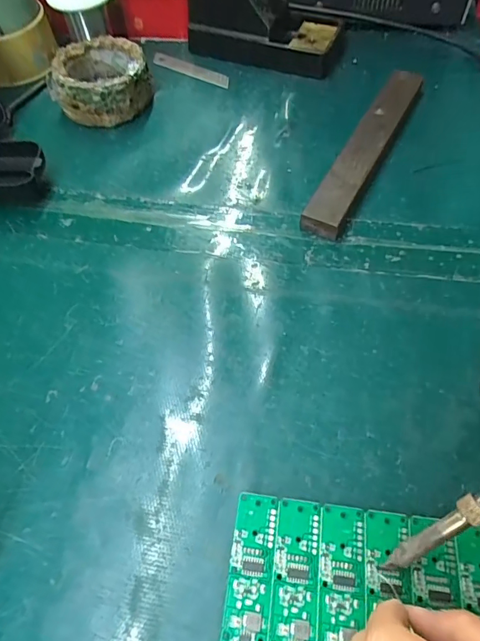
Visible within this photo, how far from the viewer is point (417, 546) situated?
20.1 cm

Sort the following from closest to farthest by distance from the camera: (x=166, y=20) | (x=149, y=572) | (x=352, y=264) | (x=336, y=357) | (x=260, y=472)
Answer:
(x=149, y=572), (x=260, y=472), (x=336, y=357), (x=352, y=264), (x=166, y=20)

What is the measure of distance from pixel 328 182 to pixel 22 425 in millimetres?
276

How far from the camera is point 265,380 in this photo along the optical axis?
276mm

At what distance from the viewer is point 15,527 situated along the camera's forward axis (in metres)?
0.237

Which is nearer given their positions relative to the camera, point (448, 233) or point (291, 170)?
point (448, 233)

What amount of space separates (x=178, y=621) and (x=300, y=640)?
0.059m

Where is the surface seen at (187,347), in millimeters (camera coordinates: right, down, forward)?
(-35, 18, 291)

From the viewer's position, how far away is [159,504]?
0.788 feet

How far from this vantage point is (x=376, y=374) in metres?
0.275

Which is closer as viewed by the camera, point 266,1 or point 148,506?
point 148,506

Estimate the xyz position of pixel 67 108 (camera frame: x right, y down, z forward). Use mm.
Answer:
(-157, -193, 400)

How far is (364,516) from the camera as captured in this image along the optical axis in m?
0.222

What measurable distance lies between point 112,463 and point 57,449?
0.035 m

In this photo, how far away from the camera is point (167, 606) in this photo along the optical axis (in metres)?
0.216

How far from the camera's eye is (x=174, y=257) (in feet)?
1.075

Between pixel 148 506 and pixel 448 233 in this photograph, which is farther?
pixel 448 233

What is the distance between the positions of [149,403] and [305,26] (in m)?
0.404

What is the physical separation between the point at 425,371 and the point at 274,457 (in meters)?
0.109

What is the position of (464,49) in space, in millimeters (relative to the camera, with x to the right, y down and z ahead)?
(224, -270, 439)

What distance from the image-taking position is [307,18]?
1.485 feet

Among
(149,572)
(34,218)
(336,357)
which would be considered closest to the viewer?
(149,572)

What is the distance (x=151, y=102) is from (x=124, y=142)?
5.7 centimetres
